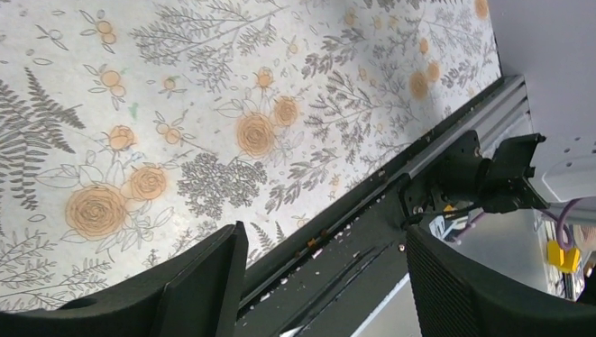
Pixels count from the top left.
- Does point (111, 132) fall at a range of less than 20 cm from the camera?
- No
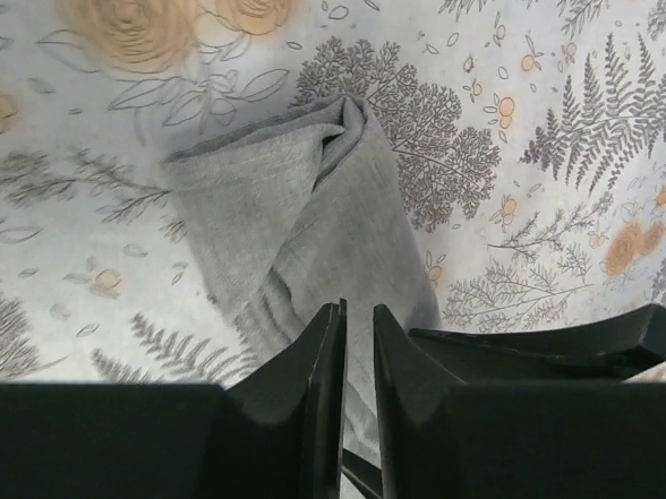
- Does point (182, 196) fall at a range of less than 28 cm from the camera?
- Yes
